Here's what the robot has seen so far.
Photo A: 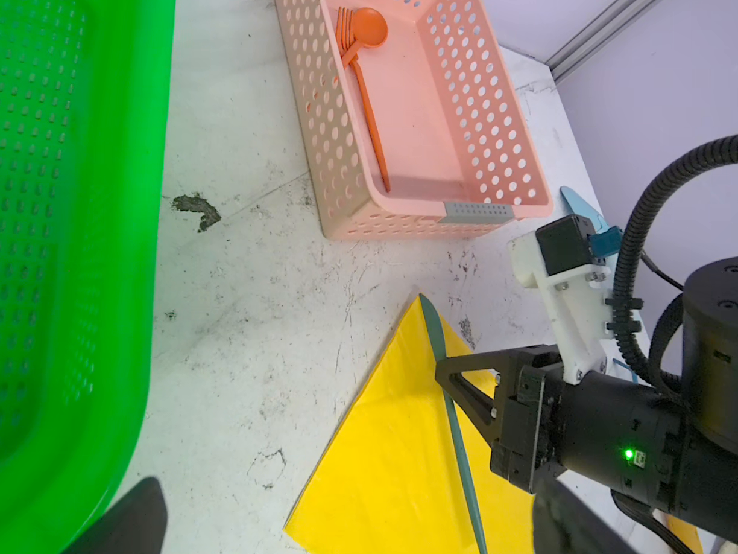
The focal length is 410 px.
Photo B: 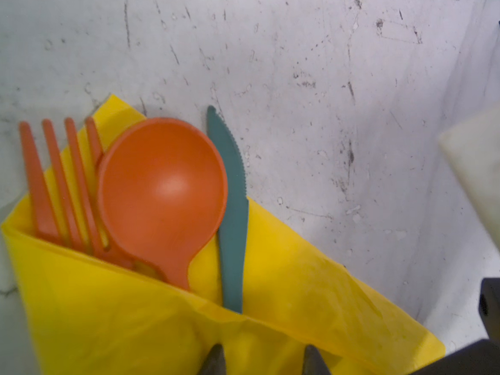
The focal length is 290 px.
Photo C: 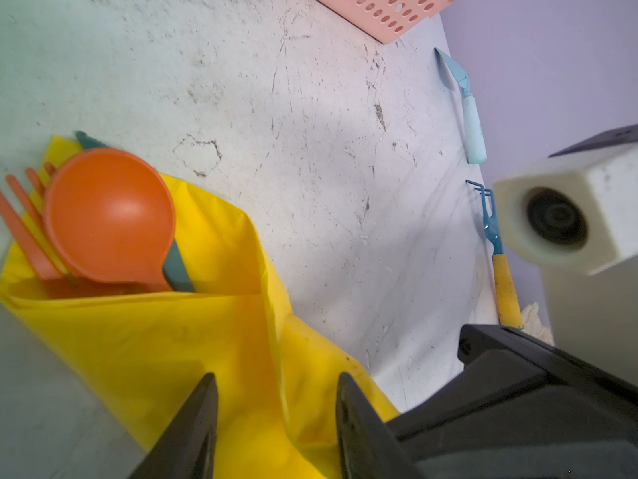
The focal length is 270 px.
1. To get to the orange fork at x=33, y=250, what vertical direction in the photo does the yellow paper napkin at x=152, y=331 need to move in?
Up
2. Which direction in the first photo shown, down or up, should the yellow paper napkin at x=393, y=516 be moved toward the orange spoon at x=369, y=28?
Up
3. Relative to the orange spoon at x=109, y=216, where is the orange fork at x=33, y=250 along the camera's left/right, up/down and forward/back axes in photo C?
0.022 m to the left; 0.011 m down; 0.004 m back
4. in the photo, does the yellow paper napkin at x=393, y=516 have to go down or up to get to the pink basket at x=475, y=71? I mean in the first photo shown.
Up
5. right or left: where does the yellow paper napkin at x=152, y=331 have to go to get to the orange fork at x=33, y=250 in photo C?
Left
